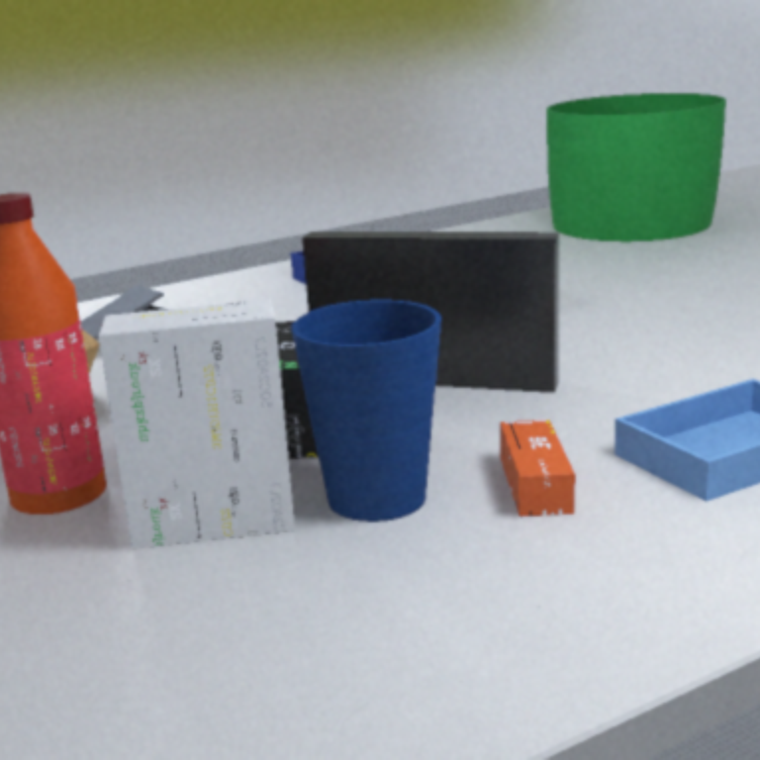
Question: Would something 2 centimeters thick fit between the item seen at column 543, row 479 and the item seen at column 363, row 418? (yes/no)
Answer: yes

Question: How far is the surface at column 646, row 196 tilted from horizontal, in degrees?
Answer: approximately 86°

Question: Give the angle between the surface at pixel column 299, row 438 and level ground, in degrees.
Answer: approximately 90°

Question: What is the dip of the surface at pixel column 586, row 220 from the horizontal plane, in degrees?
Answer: approximately 83°

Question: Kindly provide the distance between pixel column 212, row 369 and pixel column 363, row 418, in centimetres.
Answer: approximately 9 centimeters

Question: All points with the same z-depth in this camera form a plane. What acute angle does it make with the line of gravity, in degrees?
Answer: approximately 21°

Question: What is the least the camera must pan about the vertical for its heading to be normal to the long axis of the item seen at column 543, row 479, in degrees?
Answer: approximately 88°

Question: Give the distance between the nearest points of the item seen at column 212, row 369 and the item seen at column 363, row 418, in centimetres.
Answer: approximately 1 centimeter

